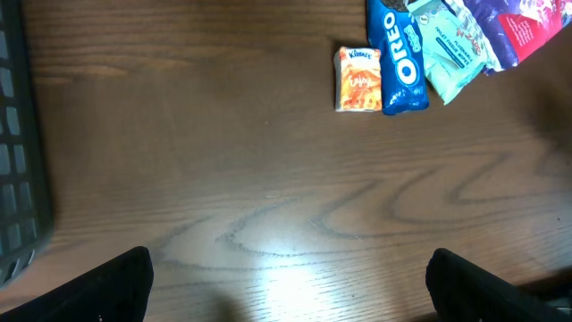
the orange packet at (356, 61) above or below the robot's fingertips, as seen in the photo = Above.
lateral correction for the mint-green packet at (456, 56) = Right.
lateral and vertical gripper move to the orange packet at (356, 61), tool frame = Right by 7.9 cm, up by 2.9 cm.
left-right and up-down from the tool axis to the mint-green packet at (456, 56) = Right by 20.2 cm, up by 3.3 cm.
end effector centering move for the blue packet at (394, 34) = Right by 12.6 cm, up by 5.7 cm.
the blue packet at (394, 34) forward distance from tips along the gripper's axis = 30.1 cm.
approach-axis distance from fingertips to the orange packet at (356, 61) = 28.0 cm.
